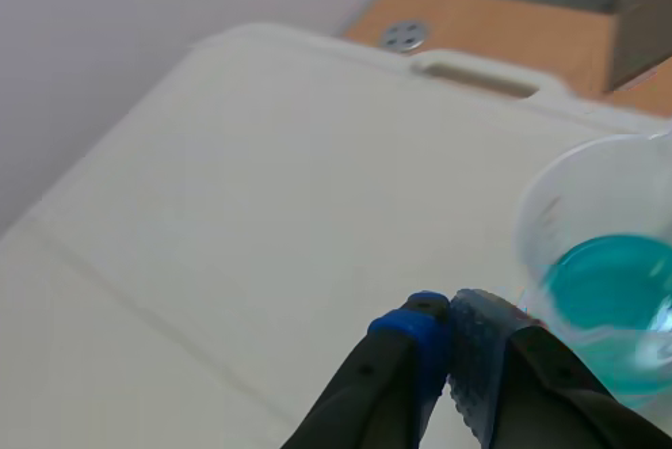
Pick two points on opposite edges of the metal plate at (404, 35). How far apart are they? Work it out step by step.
Real span ≈ 6.8 cm
Opposite edges: (381, 36), (426, 36)
Span in the image = 426 - 381 = 45 px
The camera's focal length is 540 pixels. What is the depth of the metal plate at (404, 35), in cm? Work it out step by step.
Distance = focal length * real span / span in the image = 540 * 6.8 / 45 = 81.6 cm
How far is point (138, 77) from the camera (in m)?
0.592
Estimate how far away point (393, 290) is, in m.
0.325
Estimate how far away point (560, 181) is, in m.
0.241
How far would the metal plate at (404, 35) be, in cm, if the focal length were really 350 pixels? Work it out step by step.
Distance = focal length * real span / span in the image = 350 * 6.8 / 45 = 52.9 cm
